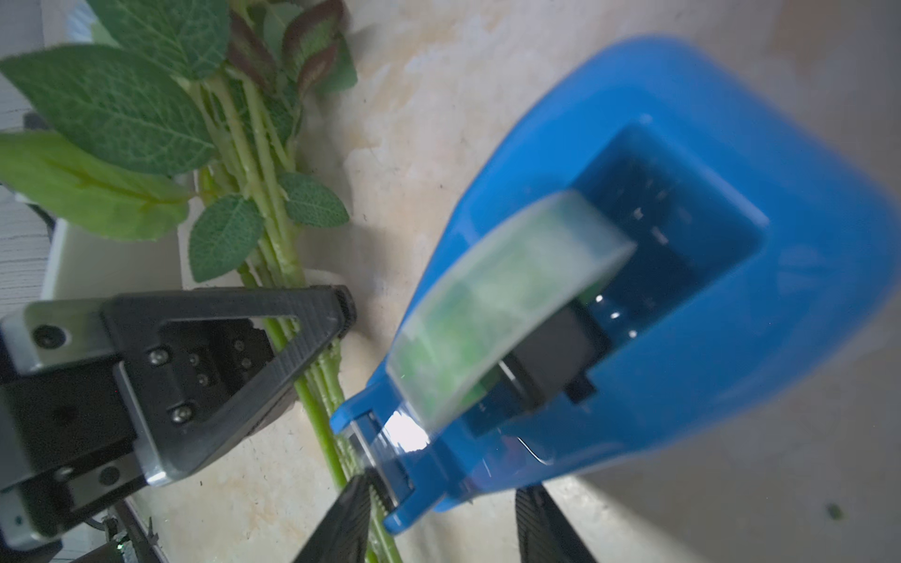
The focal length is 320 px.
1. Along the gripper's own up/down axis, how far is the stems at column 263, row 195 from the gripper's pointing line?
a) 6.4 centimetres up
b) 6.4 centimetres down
a) 6.4 centimetres up
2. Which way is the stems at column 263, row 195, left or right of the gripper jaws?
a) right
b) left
b) left
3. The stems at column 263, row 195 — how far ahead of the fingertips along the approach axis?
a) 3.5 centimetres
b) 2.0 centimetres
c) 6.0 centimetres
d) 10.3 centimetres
c) 6.0 centimetres
